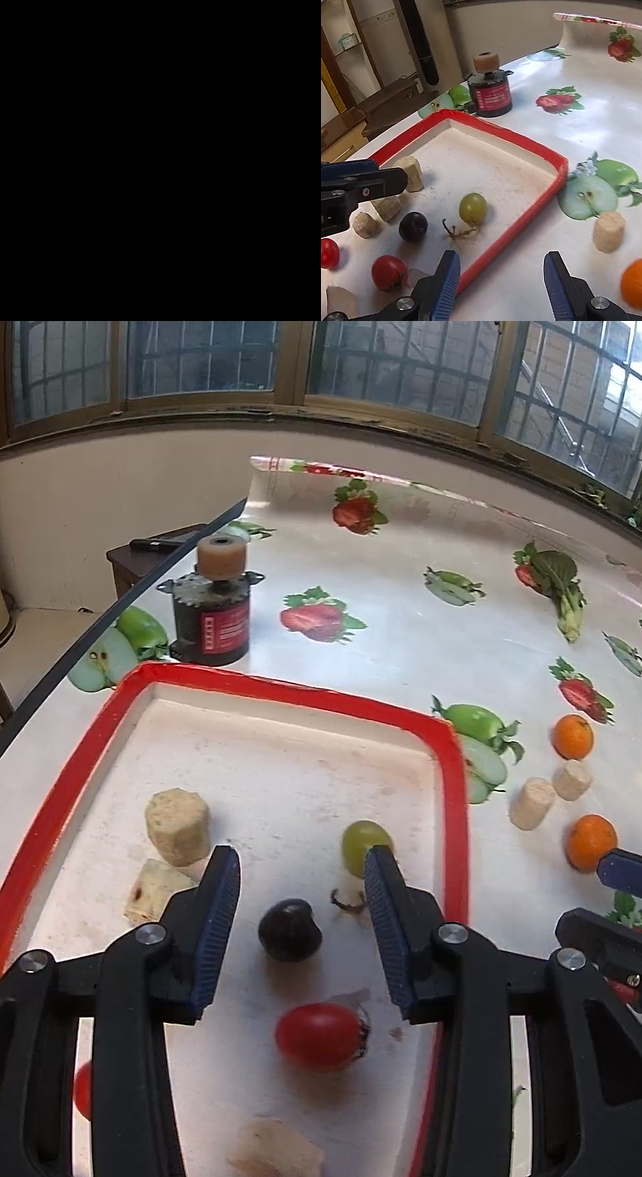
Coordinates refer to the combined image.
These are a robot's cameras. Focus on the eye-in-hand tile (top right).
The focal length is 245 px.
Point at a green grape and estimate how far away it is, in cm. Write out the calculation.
Position in the image: (473, 207)
Endpoints: (473, 192), (473, 227)
Span in pixels = 227 - 192 = 35 px
Physical span ≈ 3.0 cm
Depth = focal length · physical span / span in pixels = 245 · 3.0 / 35 = 21.0 cm
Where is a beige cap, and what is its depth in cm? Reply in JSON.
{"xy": [486, 61], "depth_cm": 28.1}
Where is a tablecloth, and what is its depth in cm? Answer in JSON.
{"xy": [633, 128], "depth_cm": 27.6}
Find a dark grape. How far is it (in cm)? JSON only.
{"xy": [413, 226], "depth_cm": 20.6}
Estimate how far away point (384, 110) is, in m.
1.164
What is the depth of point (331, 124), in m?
1.598
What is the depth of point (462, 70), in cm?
208.0
